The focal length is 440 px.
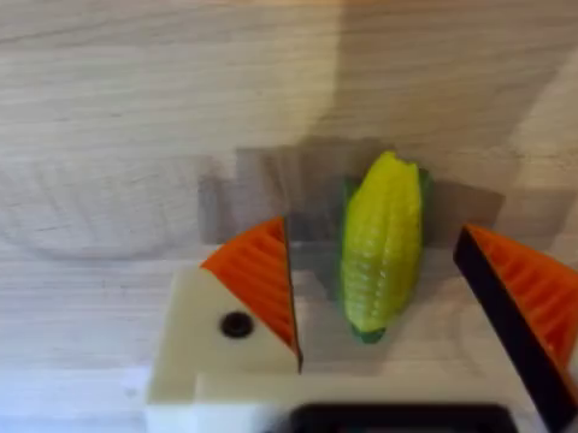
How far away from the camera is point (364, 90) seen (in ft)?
0.553

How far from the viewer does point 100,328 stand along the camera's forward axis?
0.781 feet

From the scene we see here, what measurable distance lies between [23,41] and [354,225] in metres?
0.141

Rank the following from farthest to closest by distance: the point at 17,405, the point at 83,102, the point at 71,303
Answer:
the point at 17,405
the point at 71,303
the point at 83,102

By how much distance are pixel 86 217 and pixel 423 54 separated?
0.157 metres

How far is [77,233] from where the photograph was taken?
0.662ft

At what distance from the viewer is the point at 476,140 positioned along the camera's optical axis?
7.15 inches

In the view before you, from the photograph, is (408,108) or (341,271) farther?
(341,271)

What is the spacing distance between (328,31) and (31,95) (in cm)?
11.4

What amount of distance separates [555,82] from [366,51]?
0.073 meters

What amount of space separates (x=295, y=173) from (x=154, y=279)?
9.2cm

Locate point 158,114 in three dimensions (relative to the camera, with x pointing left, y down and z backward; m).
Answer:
(0.051, -0.040, -0.171)

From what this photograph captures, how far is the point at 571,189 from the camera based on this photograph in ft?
0.644

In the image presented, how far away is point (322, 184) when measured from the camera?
0.626 ft

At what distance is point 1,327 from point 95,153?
0.131 m

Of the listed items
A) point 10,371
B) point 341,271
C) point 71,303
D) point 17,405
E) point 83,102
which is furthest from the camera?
point 17,405

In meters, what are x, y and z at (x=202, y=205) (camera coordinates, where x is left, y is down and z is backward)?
(0.039, -0.005, -0.195)

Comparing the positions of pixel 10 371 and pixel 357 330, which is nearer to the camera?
pixel 357 330

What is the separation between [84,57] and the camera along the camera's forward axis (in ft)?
0.517

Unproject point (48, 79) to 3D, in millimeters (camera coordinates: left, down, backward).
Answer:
(90, -51, -162)

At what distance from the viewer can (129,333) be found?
0.792 ft

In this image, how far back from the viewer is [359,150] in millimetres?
183

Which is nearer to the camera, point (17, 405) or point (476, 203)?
point (476, 203)
